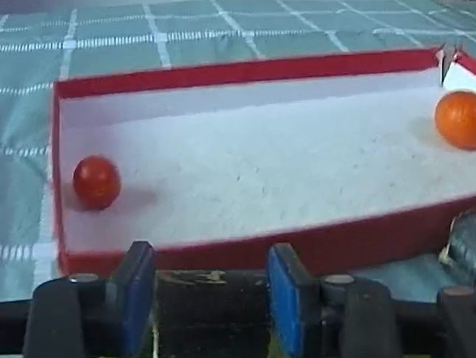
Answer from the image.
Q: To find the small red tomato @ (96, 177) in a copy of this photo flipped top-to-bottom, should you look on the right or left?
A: left
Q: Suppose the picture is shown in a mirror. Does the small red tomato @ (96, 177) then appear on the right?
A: yes
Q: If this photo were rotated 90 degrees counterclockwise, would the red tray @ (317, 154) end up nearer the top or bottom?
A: top
